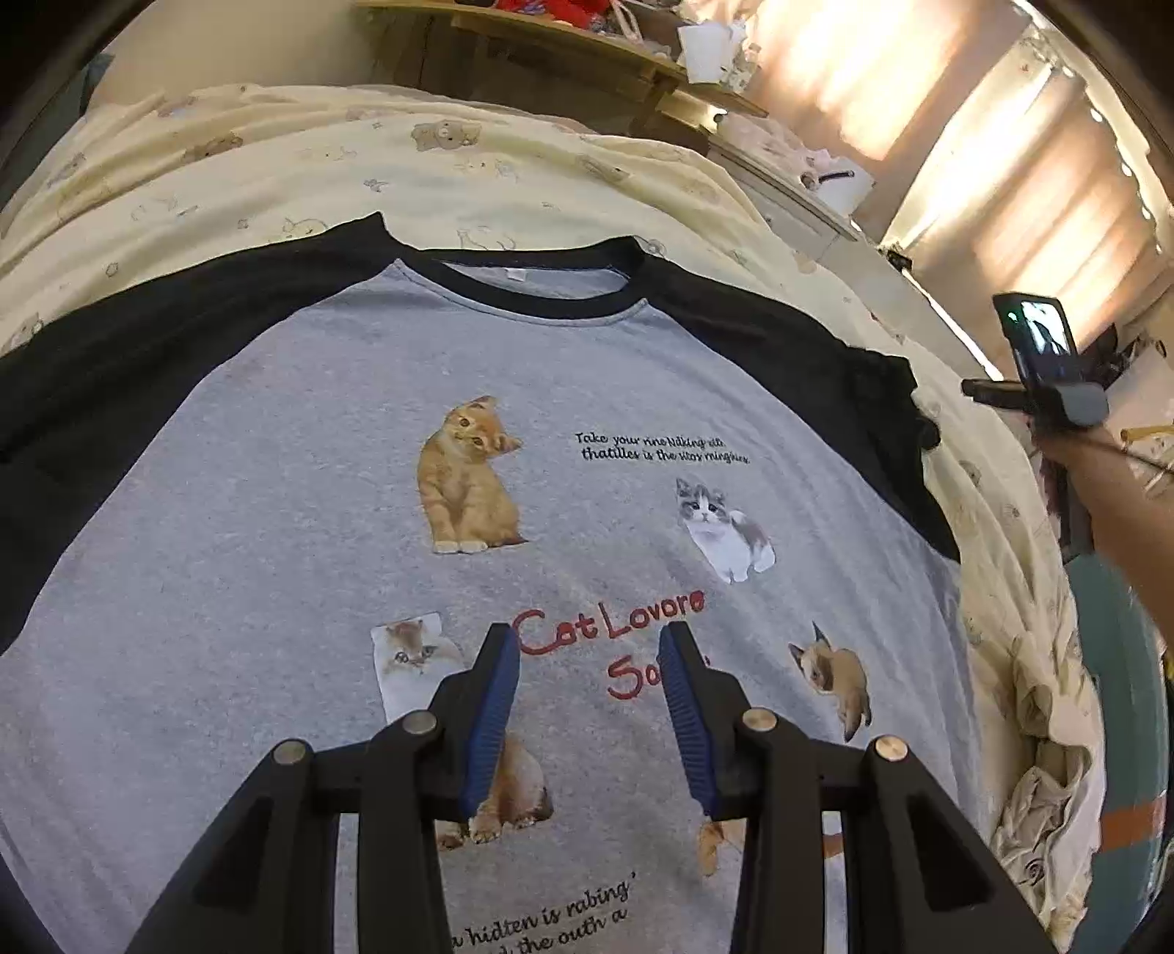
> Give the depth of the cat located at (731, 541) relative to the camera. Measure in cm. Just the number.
22.3
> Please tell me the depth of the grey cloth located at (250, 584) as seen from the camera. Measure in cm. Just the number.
12.5
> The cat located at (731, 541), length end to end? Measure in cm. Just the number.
5.3
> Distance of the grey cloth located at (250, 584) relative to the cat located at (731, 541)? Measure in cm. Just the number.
21.3
